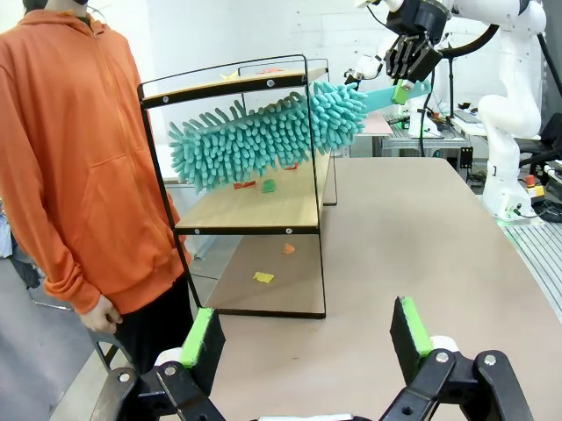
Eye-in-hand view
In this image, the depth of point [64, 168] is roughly 47.5 cm.
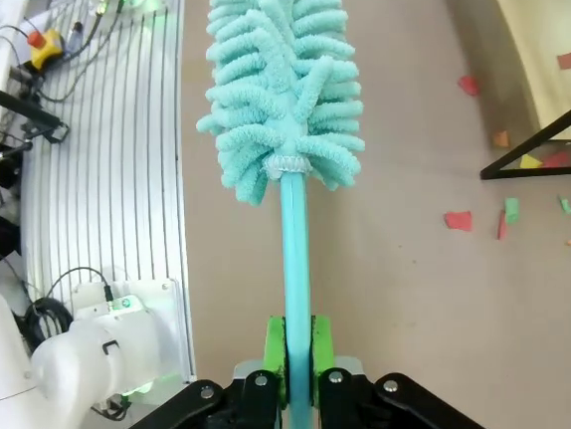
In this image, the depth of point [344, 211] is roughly 43.7 cm.
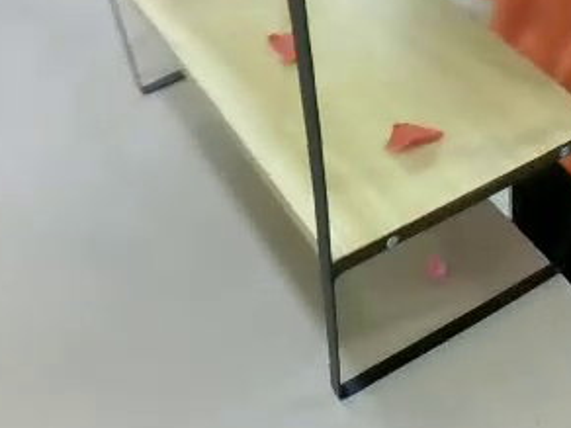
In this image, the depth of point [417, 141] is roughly 40.9 cm.
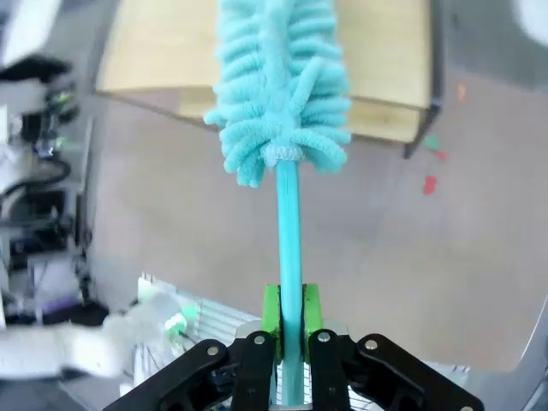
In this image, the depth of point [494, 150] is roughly 48.1 cm.
